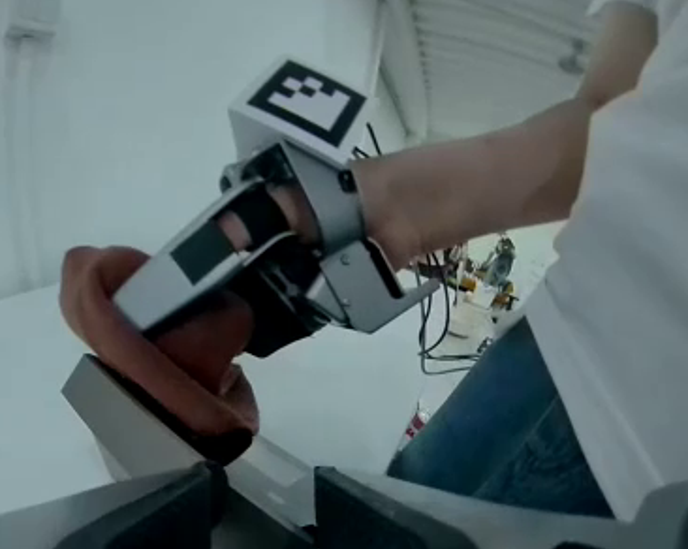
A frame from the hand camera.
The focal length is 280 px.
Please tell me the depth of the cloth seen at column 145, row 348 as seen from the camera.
10.4 cm
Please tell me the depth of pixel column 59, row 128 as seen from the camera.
33.6 cm
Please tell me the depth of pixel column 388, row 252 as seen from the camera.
17.6 cm
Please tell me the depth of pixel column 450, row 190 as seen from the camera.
17.9 cm
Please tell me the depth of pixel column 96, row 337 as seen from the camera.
9.4 cm
